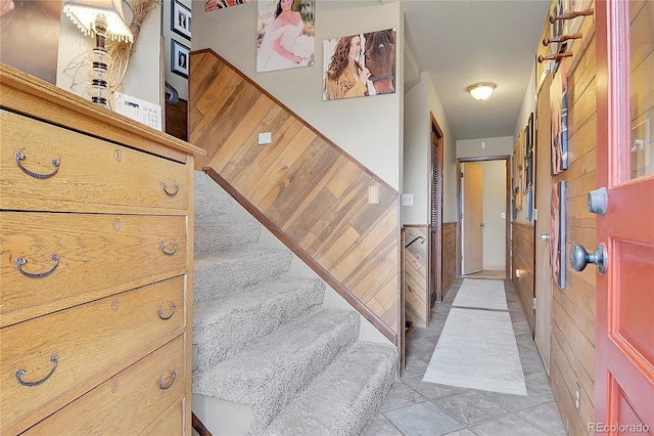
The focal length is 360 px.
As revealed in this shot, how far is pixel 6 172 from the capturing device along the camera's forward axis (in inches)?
25.7

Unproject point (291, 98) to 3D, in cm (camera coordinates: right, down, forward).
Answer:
(-26, -88, 265)

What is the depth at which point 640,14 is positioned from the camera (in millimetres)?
697

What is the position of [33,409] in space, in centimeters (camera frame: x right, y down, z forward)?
(-58, 38, 71)

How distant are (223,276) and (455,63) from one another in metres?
2.89

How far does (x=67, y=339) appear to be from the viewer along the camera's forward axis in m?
0.78

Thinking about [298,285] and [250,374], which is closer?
[250,374]

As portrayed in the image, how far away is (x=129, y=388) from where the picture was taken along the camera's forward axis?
963mm

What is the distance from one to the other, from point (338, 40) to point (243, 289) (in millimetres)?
1794

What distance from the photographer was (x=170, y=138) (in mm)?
1109

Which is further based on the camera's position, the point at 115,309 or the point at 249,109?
the point at 249,109

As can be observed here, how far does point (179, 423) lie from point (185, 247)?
0.58m

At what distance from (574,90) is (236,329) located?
6.33 feet

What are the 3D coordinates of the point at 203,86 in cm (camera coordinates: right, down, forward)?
(-100, -107, 292)

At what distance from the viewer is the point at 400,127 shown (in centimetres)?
238

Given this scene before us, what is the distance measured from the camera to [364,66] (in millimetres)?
2418

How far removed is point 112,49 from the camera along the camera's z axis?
145cm

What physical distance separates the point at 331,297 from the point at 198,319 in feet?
3.73

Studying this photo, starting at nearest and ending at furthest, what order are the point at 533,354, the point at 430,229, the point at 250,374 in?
the point at 250,374 → the point at 533,354 → the point at 430,229

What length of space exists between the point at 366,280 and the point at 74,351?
1.84 metres

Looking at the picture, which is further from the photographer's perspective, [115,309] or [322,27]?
[322,27]

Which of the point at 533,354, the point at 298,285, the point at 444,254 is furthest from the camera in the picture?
the point at 444,254

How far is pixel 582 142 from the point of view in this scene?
5.07 feet
